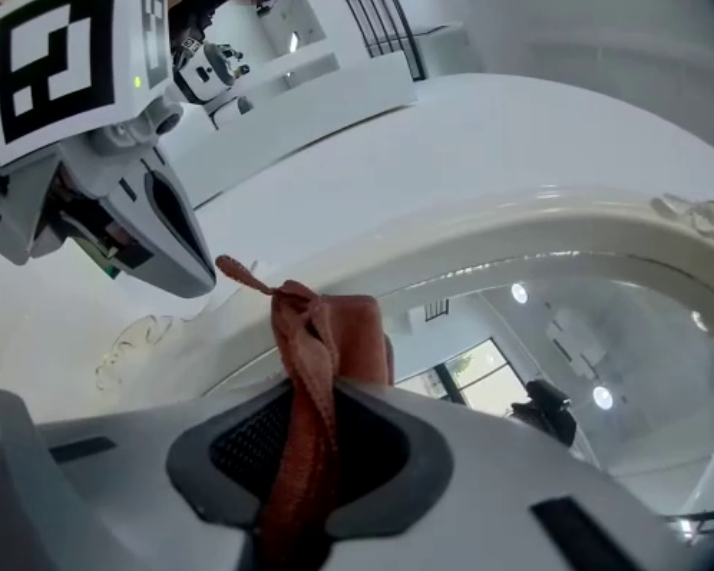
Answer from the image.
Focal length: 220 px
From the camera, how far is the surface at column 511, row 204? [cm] 14.2 cm.
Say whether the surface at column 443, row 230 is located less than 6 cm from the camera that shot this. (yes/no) No.
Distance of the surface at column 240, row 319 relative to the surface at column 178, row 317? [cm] 10.4 cm.
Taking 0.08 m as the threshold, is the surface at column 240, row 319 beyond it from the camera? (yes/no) Yes.
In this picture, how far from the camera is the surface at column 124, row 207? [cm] 5.9 cm.
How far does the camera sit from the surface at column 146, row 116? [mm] 60 mm.
